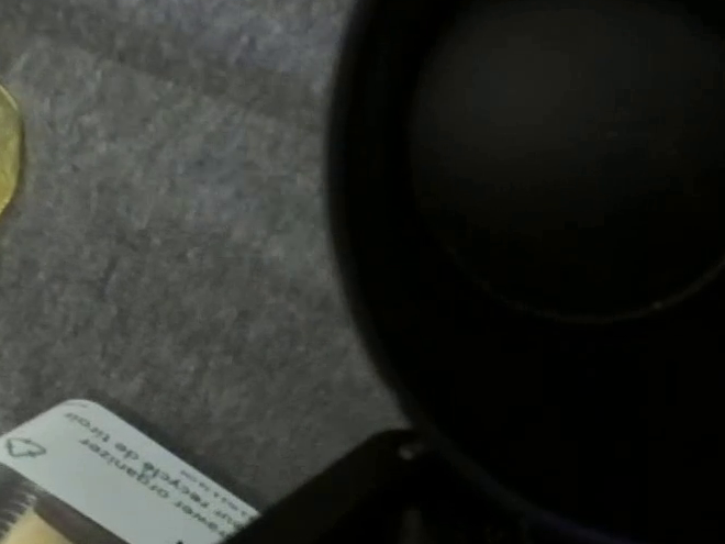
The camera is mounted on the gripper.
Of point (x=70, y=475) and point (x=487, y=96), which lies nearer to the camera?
point (x=487, y=96)
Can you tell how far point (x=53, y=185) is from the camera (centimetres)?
about 20 cm
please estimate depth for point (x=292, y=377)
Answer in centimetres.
about 21 cm
